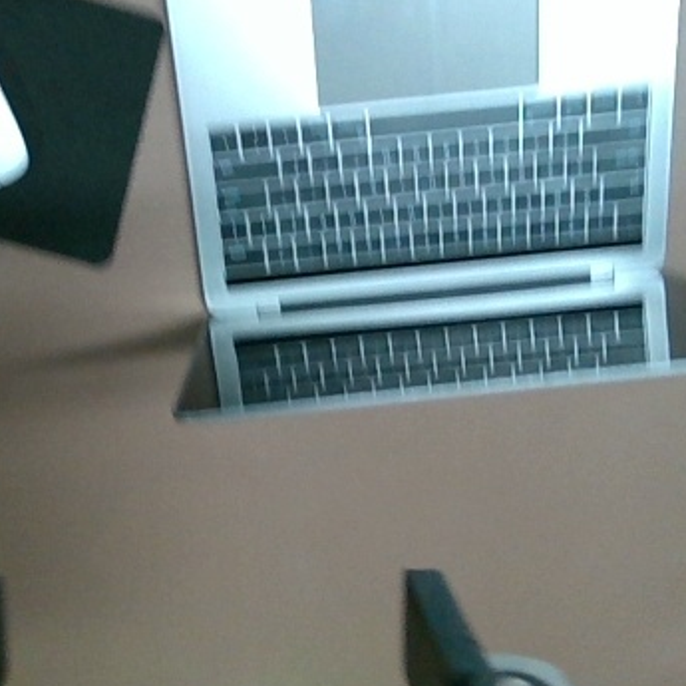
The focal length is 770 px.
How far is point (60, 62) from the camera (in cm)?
46.2
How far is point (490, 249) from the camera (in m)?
0.496
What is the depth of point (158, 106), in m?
0.472
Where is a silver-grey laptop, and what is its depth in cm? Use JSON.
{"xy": [428, 128], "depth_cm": 47.3}
